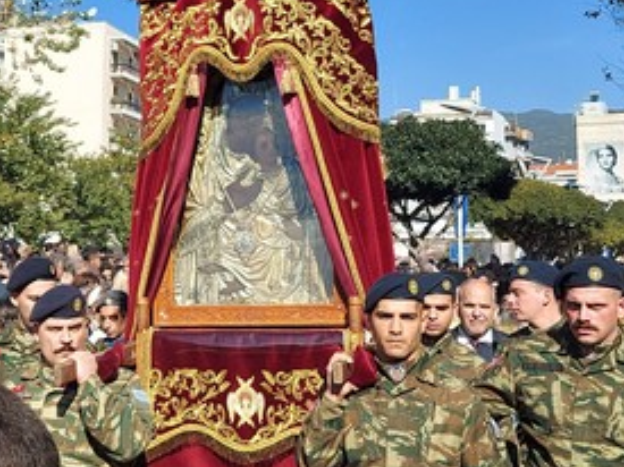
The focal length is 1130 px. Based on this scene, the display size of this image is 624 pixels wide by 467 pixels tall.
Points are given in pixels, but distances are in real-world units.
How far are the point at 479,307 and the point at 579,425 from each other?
3105mm

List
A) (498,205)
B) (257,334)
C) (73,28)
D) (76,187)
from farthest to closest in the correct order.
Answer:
(498,205)
(76,187)
(73,28)
(257,334)

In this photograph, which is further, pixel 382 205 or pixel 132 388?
pixel 382 205

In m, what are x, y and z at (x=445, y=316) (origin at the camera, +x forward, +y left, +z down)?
(5.77, -0.67, 0.42)

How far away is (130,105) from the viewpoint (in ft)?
225

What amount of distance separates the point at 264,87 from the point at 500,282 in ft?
25.6

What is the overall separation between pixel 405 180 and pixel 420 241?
329 cm

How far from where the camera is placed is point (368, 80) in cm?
695

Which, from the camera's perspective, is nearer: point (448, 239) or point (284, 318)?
point (284, 318)

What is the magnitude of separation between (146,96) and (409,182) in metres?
42.9

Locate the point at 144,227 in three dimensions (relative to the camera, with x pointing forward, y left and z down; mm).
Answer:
(6829, 1024, -35)

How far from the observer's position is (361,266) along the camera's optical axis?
257 inches

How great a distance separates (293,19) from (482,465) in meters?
3.03

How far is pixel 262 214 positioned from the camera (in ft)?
22.5

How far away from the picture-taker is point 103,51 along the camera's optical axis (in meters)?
64.6

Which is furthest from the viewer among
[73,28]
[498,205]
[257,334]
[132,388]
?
[498,205]

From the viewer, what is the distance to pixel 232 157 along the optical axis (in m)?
6.96

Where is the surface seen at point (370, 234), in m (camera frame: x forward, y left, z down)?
(6.62, -0.34, 0.01)

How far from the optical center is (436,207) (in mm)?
52965

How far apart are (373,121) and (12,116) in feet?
104

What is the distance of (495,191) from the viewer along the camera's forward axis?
5425 cm

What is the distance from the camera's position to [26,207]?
113 feet

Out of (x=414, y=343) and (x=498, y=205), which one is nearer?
(x=414, y=343)
